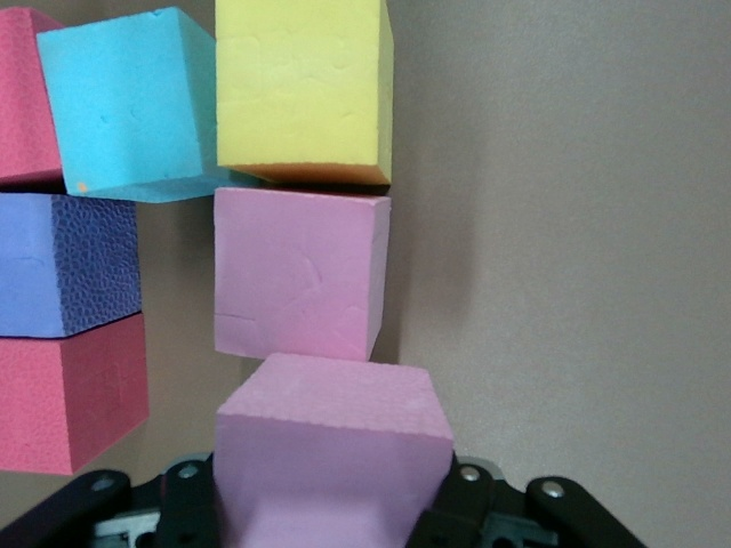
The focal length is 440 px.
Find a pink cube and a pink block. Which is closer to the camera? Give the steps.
Pink cube: pixel (300, 256), depth ~ 15.8 cm
Pink block: pixel (334, 448), depth ~ 10.7 cm
Depths: 10.7 < 15.8
Closer: pink block
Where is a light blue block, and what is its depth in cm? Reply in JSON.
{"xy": [130, 80], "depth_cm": 16.3}
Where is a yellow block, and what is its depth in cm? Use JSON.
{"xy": [303, 65], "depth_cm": 15.2}
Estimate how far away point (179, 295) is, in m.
0.23
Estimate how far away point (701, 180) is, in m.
0.19
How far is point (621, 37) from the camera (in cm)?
19.1
